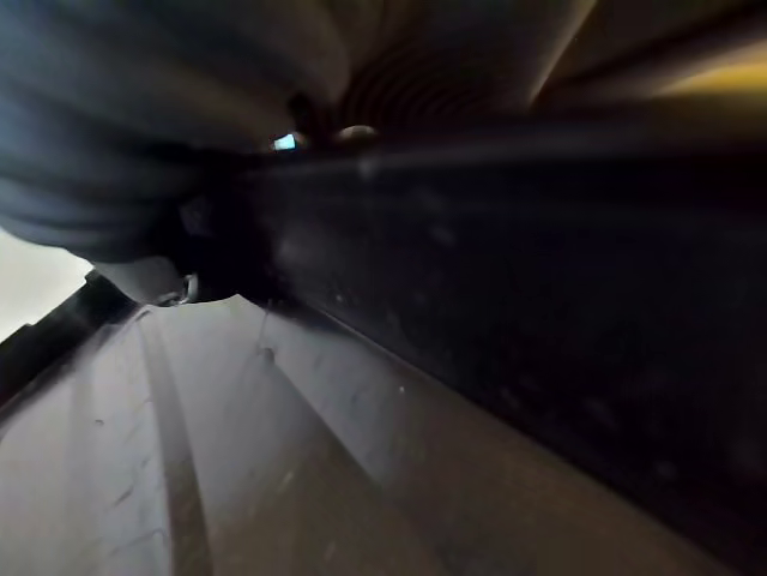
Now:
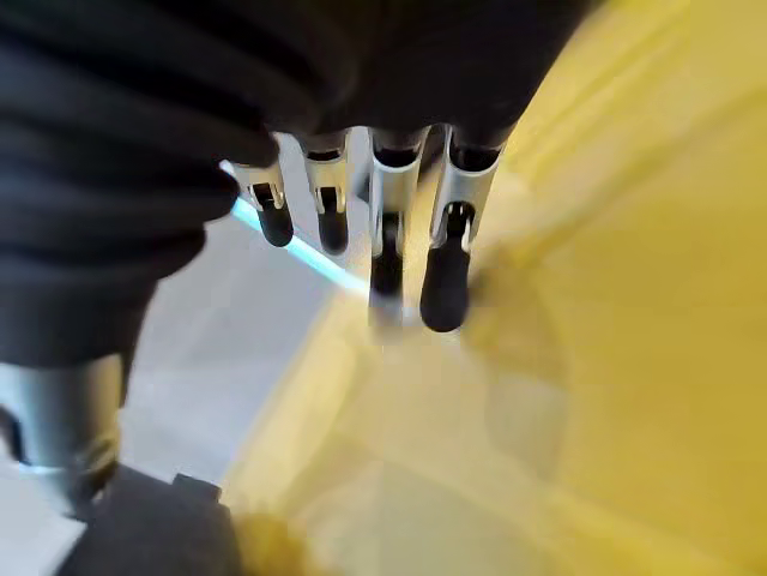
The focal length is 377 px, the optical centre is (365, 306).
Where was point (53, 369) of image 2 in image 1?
on the gripper
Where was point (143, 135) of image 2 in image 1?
on the gripper
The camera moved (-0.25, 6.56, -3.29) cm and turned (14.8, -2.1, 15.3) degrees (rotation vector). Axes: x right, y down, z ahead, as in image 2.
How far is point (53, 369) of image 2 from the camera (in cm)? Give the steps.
Match in image 1: it moves with the camera, so can't triangulate
Depth by eye ≈ 6.7 cm
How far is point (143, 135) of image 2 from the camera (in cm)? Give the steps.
Match in image 1: it moves with the camera, so can't triangulate
Depth by eye ≈ 4.8 cm
